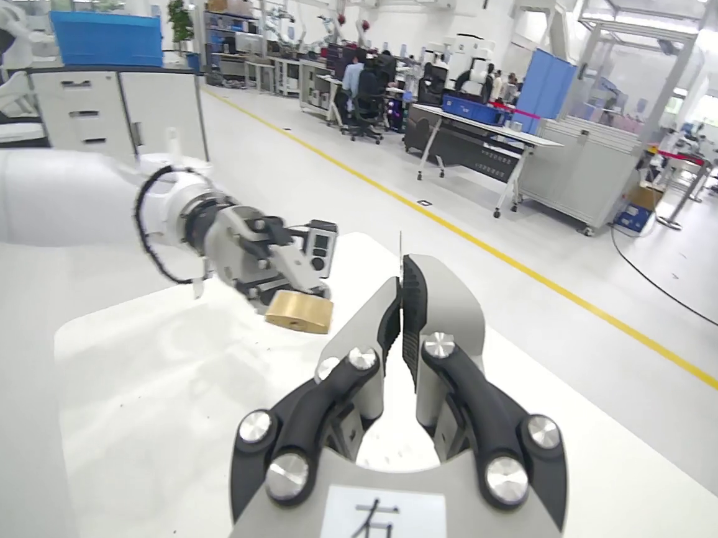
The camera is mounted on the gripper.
Verify: width of the lock near (299, 314) > 65 millimeters?
Answer:
no
What's the spatial distance between the white desk near (615, 493) and the lock near (299, 314)?
Answer:
approx 440 millimeters
Out of the white desk near (615, 493) and the lock near (299, 314), which is closer in?
Answer:
The closer one is the lock.
